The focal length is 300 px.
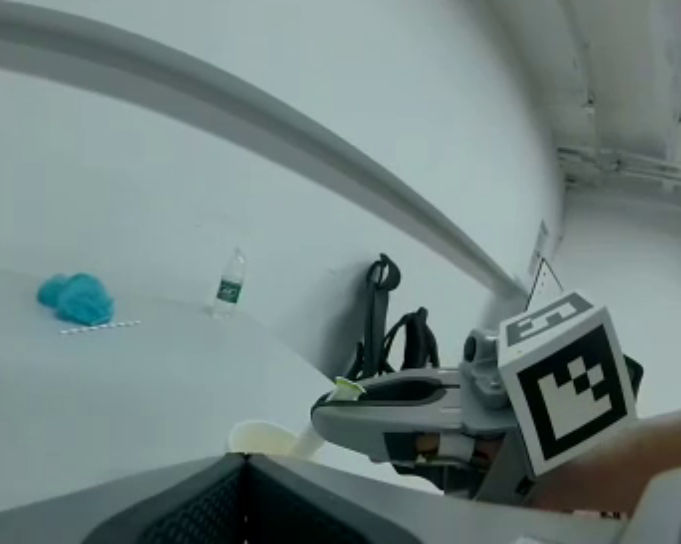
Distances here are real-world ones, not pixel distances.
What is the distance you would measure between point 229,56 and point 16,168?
701 millimetres

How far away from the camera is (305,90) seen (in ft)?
3.191

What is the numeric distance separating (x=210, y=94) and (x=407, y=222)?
3.742ft

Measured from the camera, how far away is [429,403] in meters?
0.187

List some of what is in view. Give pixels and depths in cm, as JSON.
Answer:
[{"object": "cup", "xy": [269, 443], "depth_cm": 25.3}]

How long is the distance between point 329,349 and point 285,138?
3.265 feet

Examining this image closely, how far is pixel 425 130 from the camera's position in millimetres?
1443

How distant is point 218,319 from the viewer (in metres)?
0.798

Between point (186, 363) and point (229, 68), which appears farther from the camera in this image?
point (229, 68)

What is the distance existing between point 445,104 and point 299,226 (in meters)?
1.022

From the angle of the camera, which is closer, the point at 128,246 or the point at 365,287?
the point at 128,246

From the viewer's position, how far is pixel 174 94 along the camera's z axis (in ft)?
2.615

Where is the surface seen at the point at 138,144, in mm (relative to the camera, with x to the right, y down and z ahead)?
(-577, -415, 750)

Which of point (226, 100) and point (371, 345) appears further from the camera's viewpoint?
point (371, 345)

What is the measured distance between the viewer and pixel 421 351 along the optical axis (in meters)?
1.283

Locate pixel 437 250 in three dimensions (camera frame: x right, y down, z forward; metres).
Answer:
(0.592, -0.138, 1.931)

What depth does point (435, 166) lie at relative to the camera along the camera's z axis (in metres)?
1.538

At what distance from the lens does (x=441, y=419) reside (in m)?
0.166
